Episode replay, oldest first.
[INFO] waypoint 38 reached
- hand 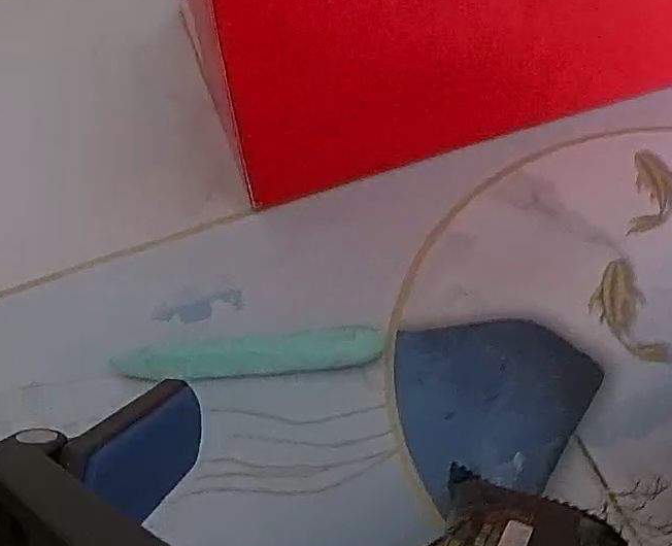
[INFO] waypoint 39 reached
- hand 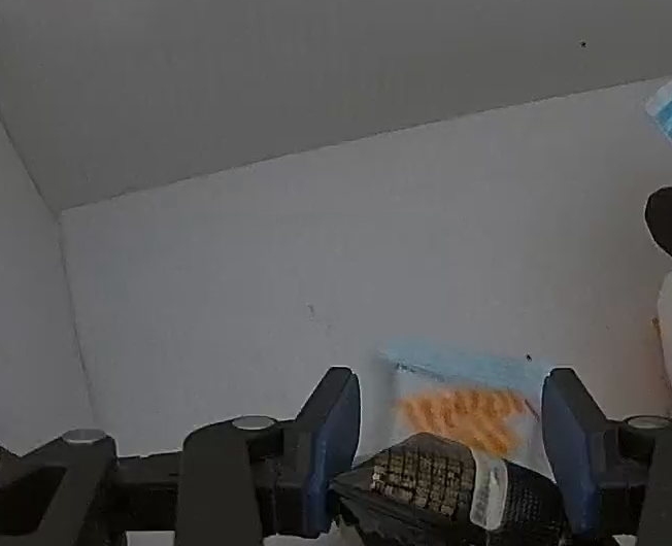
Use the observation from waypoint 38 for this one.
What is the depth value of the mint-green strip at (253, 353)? 267 mm from the camera.
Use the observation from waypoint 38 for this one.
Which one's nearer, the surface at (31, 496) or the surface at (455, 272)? The nearer one is the surface at (31, 496).
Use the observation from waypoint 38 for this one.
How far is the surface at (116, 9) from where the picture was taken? Depth: 458 mm.
